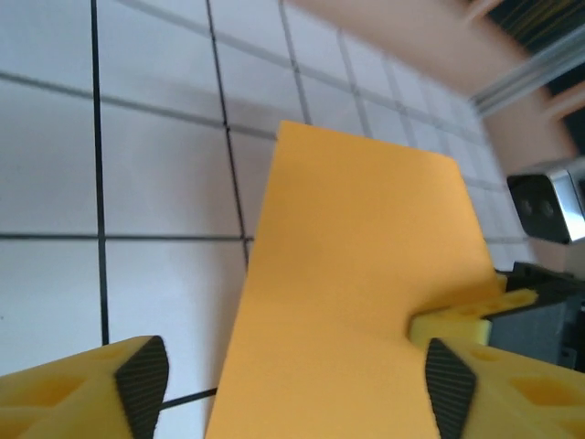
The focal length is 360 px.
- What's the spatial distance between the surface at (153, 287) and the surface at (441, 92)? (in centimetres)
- 61.8 centimeters.
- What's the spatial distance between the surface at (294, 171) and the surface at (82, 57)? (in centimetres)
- 17.6 centimeters.
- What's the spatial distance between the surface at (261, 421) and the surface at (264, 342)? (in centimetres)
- 4.2 centimeters.
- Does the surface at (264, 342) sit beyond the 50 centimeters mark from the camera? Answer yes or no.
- No.
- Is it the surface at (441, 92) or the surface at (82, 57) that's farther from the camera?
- The surface at (441, 92).
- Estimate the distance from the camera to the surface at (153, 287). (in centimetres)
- 22.3 centimeters.
